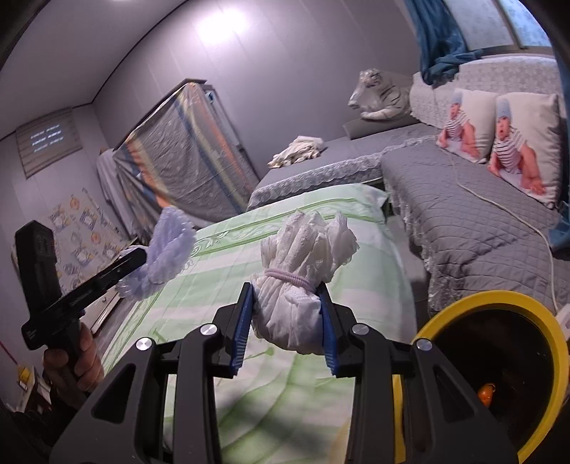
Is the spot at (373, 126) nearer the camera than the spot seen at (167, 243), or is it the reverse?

the spot seen at (167, 243)

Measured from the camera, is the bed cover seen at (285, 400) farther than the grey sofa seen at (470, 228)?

no

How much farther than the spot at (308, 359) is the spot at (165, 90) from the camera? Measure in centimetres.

approx. 179.7 cm

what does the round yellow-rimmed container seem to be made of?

plastic

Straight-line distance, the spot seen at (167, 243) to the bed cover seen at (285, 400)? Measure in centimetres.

approx. 21.0 cm

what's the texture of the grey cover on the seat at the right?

quilted

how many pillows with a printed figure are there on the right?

two

